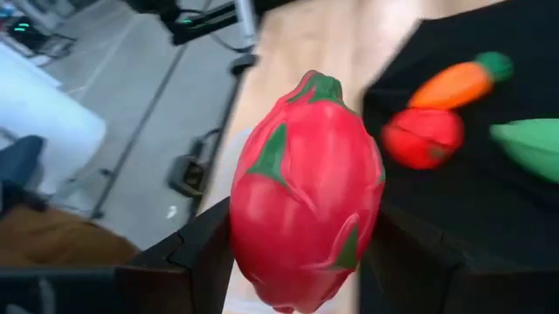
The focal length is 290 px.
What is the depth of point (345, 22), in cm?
46.0
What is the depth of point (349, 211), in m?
0.075
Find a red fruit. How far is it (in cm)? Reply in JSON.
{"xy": [424, 131], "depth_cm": 24.9}
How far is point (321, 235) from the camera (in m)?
0.074
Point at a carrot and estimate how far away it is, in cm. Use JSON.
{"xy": [465, 81], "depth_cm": 27.1}
